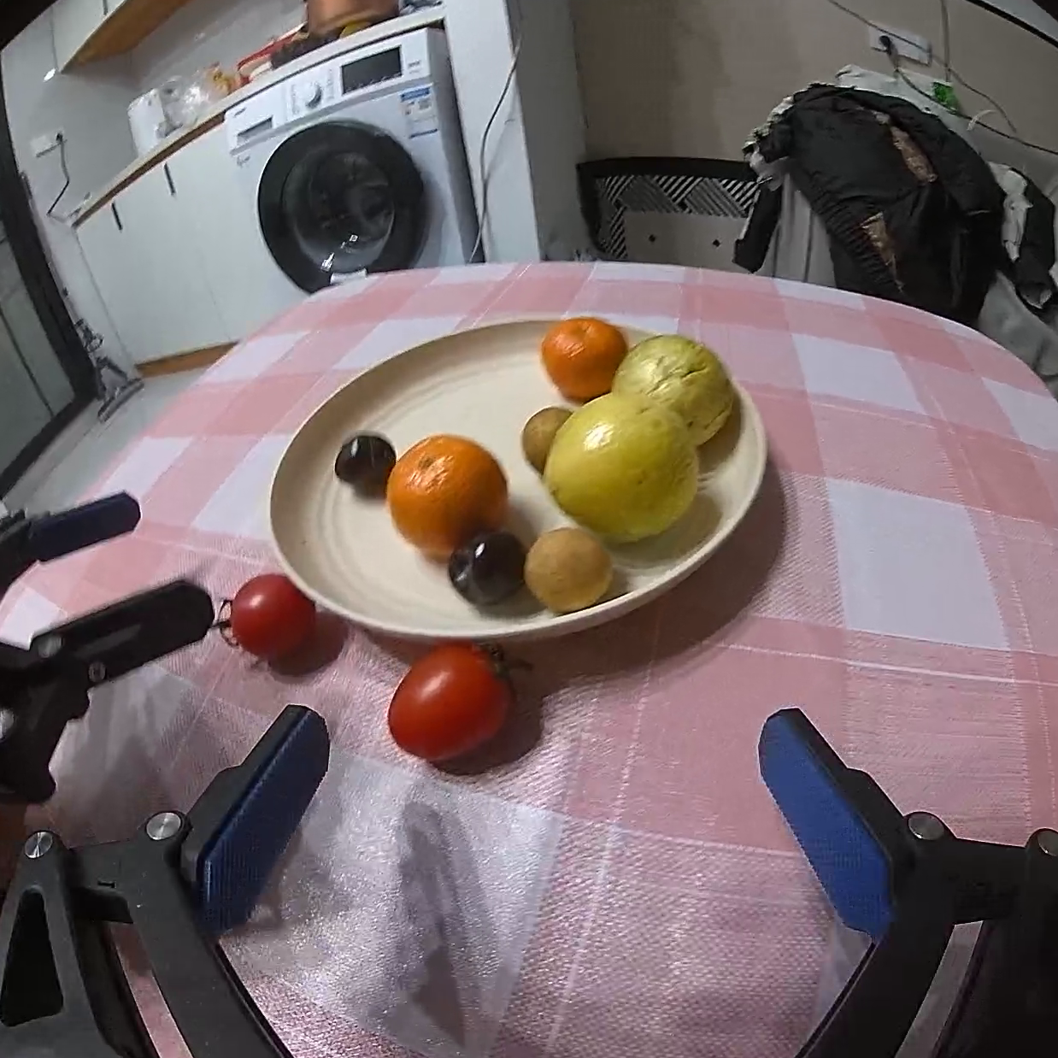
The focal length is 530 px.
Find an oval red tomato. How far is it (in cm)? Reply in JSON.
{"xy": [455, 697], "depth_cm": 12.6}
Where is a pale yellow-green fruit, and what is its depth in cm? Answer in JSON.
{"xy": [621, 470], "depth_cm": 14.6}
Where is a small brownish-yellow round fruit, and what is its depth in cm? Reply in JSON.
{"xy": [569, 570], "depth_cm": 14.8}
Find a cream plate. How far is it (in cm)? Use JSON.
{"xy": [479, 381], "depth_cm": 26.1}
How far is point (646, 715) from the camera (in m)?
0.143
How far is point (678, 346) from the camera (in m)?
0.178
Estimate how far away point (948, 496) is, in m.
0.182
